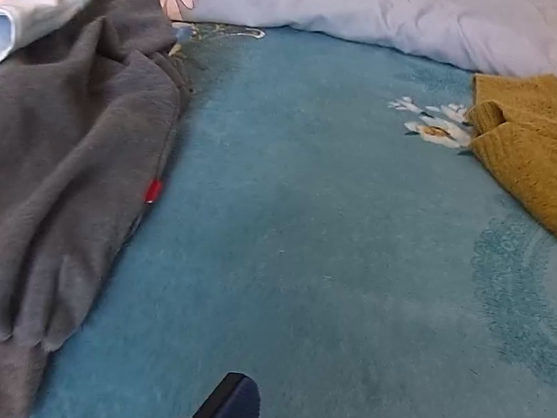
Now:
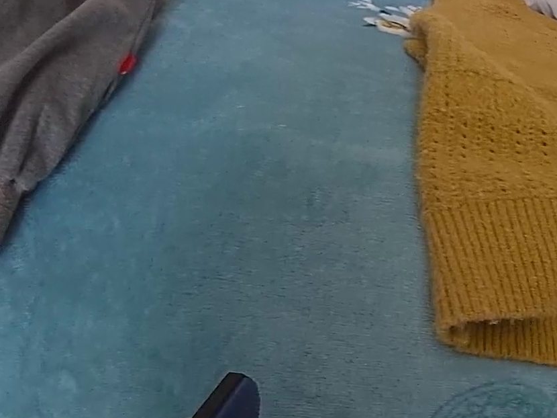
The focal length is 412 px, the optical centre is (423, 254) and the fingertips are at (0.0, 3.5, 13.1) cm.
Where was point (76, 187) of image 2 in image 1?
[110, 346]
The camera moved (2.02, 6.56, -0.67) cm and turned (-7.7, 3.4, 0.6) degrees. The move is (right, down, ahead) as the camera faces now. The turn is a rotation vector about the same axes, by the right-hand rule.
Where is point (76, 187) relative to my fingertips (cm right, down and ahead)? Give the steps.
Same point in image 1: (110, 346)
Lens distortion: too large to triangulate
Depth by eye ~ 16.7 cm
Right of the camera ~ -19.4 cm
Down from the camera ~ -3.8 cm
Offset = (right, down, depth) - fingertips = (-19.4, -3.8, 16.7) - (0.0, 3.5, 13.1) = (-19.4, -7.3, 3.6) cm
Between the fingers? no
